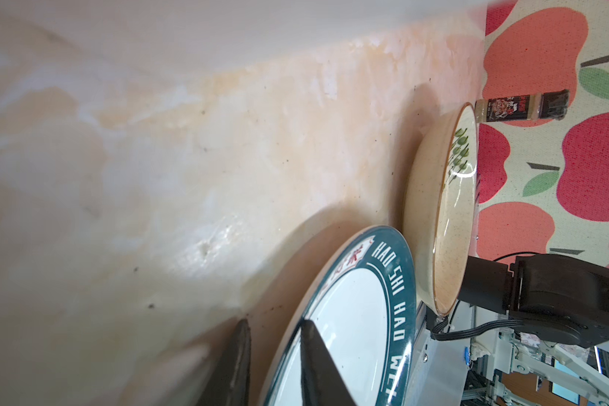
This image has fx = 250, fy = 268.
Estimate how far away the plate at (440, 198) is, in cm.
18.2
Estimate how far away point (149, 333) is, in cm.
7.1
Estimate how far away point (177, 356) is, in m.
0.078
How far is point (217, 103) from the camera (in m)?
0.080
